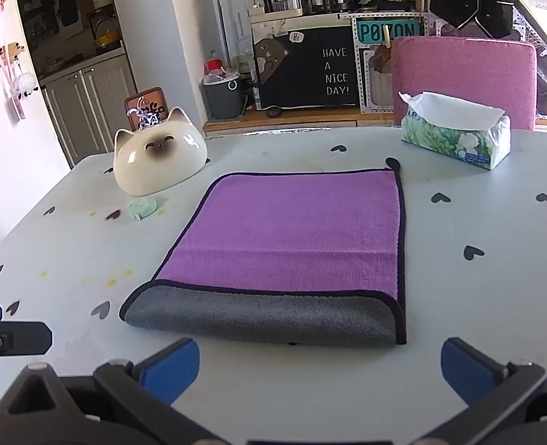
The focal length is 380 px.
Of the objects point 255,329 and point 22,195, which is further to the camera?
point 22,195

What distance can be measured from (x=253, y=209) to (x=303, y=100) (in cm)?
179.2

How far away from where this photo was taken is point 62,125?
2.617 m

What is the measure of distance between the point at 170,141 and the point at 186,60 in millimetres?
1763

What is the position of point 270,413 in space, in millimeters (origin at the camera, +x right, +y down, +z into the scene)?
(-5, 153, 275)

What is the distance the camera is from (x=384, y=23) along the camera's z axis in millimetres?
1698

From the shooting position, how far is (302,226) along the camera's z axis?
464mm

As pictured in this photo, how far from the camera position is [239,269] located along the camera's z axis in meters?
0.422

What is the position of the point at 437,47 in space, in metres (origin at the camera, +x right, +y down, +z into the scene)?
(0.734, -0.832, 1.498)

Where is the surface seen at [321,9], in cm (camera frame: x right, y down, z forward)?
(22.8, -118.0, 183.2)

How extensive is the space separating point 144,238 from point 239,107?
1.939m

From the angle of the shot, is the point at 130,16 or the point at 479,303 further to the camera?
the point at 130,16

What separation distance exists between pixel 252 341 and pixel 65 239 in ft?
1.385

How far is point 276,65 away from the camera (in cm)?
207.9

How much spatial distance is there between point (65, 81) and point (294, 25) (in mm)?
1733

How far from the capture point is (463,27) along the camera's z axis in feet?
5.023

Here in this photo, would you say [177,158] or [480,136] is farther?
[177,158]

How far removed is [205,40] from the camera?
226.7 cm

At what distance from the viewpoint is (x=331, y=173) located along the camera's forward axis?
56.2 cm

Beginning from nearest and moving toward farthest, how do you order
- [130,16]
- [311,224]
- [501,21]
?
[311,224] < [501,21] < [130,16]

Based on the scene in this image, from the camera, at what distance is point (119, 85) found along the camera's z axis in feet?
7.582

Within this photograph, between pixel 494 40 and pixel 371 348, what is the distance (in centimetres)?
186.4

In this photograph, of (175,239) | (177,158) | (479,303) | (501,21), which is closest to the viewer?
(479,303)
